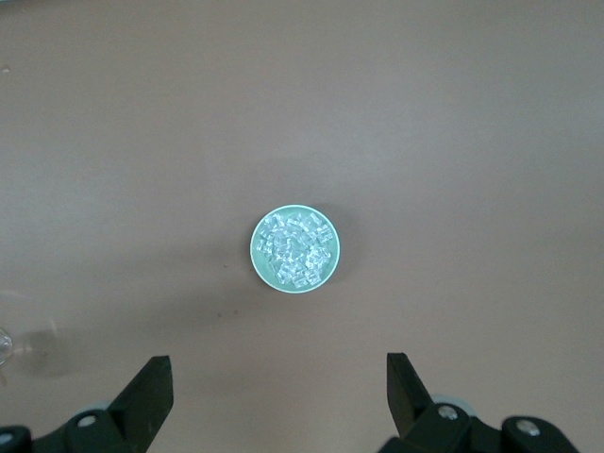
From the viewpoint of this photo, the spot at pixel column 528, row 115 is 0.580 meters away.
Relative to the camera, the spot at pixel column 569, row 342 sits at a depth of 0.620 meters.
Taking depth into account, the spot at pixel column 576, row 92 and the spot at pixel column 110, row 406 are 0.731 meters apart.
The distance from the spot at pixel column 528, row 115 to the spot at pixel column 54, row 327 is 0.856 meters.
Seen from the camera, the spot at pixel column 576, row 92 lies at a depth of 0.577 meters.
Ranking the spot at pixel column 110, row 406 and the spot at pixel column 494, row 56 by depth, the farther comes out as the spot at pixel column 494, row 56.
